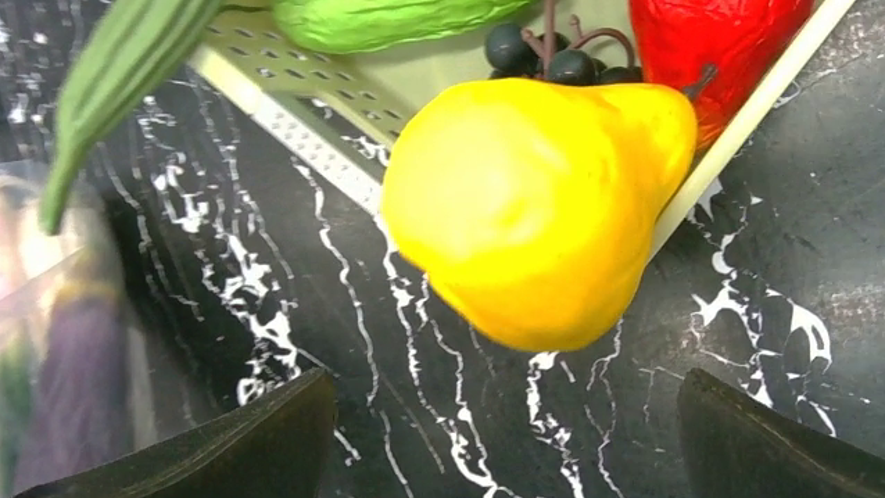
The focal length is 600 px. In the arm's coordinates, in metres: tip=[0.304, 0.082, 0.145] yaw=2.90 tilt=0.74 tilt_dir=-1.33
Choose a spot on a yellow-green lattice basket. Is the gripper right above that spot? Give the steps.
Yellow-green lattice basket: pixel (328, 103)
Where the gripper would land: (527, 360)
Offset right in the image ≈ -0.109 m
Offset up in the image ≈ 0.076 m
Image right, in the arm's axes = (cos(yaw), sin(yaw)) = (cos(2.90), sin(2.90)) = (-0.971, 0.239)
Image up, in the arm's axes = (-sin(yaw), cos(yaw)) = (-0.239, -0.971)
Move = offset right * image right + offset up * image up = -0.109 * (-0.971, 0.239) + 0.076 * (-0.239, -0.971) = (0.088, -0.100) m
Target = tip + move = (0.304, 0.082) + (0.088, -0.100) = (0.392, -0.018) m
Distance to move = sqrt(0.088^2 + (-0.100)^2) = 0.133 m
Lined up (within 0.02 m)? 0.133 >= 0.02, so no
